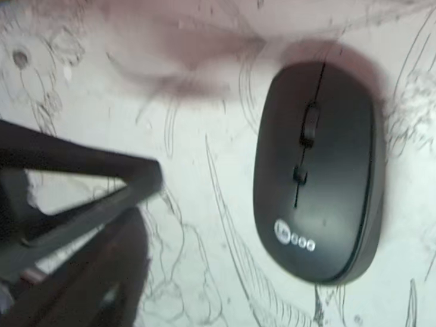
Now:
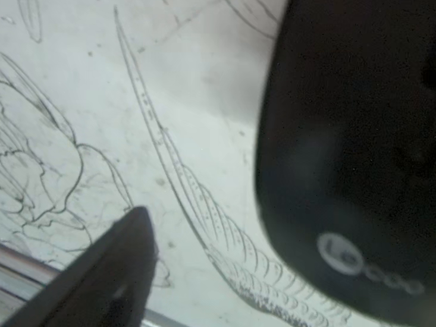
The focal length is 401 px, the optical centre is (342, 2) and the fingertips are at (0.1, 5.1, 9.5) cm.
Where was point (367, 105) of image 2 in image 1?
[283, 157]
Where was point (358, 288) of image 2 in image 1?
[289, 250]
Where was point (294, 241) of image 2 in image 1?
[265, 234]
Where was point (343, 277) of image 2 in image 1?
[284, 246]
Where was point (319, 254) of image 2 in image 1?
[275, 235]
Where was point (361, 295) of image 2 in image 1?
[291, 259]
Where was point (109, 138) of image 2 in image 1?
[198, 216]
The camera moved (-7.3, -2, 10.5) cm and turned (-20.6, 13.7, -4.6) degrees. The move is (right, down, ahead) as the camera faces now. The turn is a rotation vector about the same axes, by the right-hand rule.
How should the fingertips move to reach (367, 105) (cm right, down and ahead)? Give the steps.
Match in image 1: (283, 157)
Lens distortion: small
With the camera's turn undone = (283, 157) rotated by (20.6, -13.7, 4.6) degrees = (180, 1)
Shift in x = 180 - 367 = -187 px
Pixels from centre = 180 - 342 = -162 px
Depth = (focal length * move right - pixels from centre * move ahead) / shift = (401 * (-7.3) - (-162) * 10.5) / (-187) = (-2927.3 - (-1701)) / (-187) = -1226.3 / (-187) = 6.6 cm
Right of the camera = (x - centre x) * depth / focal length = (367 - 342) * 6.6 / 401 = 0.4 cm
Down from the camera = (y - centre y) * depth / focal length = (105 - 2) * 6.6 / 401 = 1.7 cm
Offset = (right, down, depth) - fingertips = (0.4, 1.7, 6.6) - (0.1, 5.1, 9.5) = (0.3, -3.4, -2.9) cm
Is that point where the fingertips would close? no
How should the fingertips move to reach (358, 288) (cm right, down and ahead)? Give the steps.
Match in image 1: (289, 250)
Lens distortion: small
With the camera's turn undone = (289, 250) rotated by (20.6, -13.7, 4.6) degrees = (187, 81)
Shift in y = 81 - 288 = -207 px
Pixels from centre = 81 - 2 = 79 px
Depth = (focal length * move down - pixels from centre * move ahead) / shift = (401 * (-2) - 79 * 10.5) / (-207) = (-802 - 829.5) / (-207) = -1631.5 / (-207) = 7.9 cm
Right of the camera ≈ 0.3 cm
Down from the camera ≈ 5.2 cm
Offset = (right, down, depth) - fingertips = (0.3, 5.2, 7.9) - (0.1, 5.1, 9.5) = (0.2, 0.1, -1.6) cm
Is that point where the fingertips would close? yes
